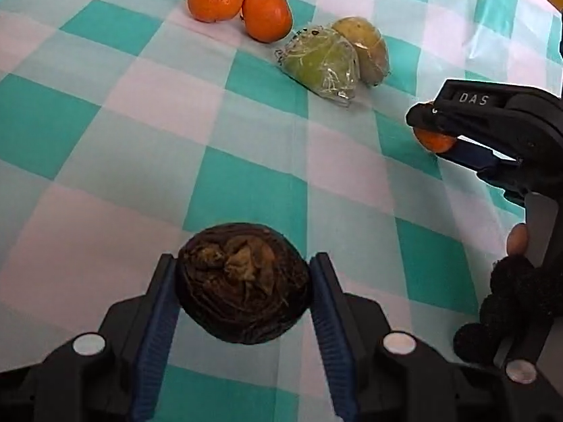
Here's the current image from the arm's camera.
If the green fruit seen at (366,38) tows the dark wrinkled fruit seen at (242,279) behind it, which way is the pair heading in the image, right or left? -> right
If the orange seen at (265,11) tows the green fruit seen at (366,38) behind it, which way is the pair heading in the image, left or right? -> left
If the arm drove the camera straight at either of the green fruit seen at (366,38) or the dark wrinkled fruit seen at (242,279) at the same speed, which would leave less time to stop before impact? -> the dark wrinkled fruit
